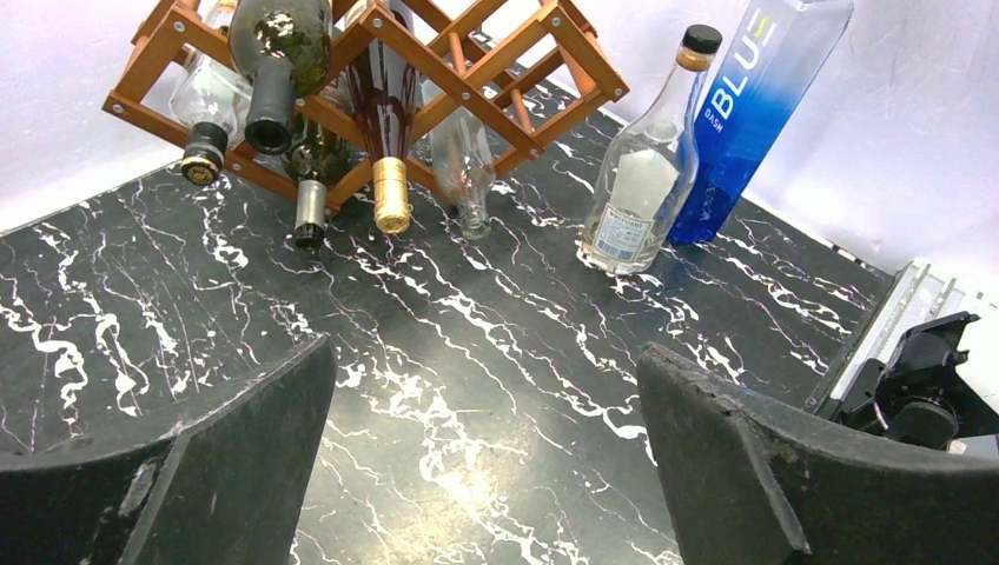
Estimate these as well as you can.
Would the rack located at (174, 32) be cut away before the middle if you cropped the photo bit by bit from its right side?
no
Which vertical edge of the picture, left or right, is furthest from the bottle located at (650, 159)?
left
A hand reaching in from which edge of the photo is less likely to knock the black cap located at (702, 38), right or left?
left
